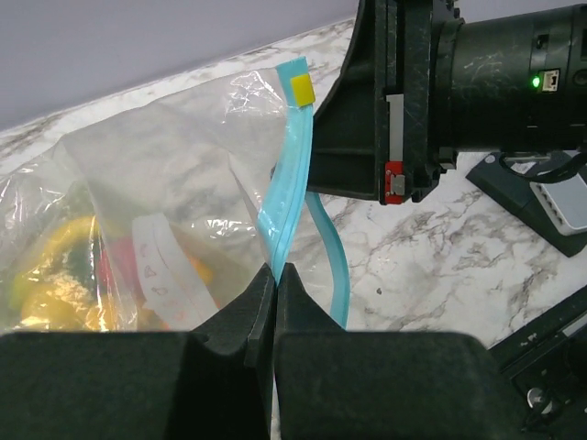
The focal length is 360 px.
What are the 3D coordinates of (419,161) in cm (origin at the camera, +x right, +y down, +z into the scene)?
(5.3, -2.7, 15.5)

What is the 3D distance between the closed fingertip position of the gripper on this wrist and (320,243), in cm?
41.0

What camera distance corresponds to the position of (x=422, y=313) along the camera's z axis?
510mm

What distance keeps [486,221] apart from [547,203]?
9.2 cm

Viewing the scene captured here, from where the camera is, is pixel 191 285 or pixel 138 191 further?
pixel 138 191

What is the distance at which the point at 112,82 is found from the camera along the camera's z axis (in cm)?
68.5

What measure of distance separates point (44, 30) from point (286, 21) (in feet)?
1.47

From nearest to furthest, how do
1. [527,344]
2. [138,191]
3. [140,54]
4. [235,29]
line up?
[527,344] → [138,191] → [140,54] → [235,29]

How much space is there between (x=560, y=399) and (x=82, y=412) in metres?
0.59

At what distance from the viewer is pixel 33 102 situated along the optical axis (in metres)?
0.64

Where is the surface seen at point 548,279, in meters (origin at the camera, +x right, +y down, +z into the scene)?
(0.382, 0.083, 0.538)

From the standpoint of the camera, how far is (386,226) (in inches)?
22.51

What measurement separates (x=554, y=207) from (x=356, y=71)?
528 mm

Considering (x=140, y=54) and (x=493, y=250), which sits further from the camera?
(x=140, y=54)

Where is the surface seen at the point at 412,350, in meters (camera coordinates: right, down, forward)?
(0.010, 0.011, 0.032)

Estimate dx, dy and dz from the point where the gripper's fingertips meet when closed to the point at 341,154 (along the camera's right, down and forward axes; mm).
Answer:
(32, -58, 50)

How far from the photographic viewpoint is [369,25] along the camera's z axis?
16.4 cm

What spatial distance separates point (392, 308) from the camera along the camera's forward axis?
511 millimetres

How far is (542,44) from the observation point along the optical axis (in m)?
0.13

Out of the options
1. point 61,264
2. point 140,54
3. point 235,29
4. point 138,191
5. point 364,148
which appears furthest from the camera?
point 235,29

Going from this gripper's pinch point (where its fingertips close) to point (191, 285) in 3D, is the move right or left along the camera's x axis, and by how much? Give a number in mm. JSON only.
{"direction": "left", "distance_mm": 145}

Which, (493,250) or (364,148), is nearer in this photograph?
(364,148)

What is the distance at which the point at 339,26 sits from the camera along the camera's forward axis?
31.86 inches

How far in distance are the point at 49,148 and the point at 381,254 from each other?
0.59 metres

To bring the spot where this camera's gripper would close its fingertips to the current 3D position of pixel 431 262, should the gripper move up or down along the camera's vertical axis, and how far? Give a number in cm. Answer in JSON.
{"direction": "down", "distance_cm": 3.9}

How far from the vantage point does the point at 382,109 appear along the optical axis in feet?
0.52

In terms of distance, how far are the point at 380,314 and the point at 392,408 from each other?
50.3cm
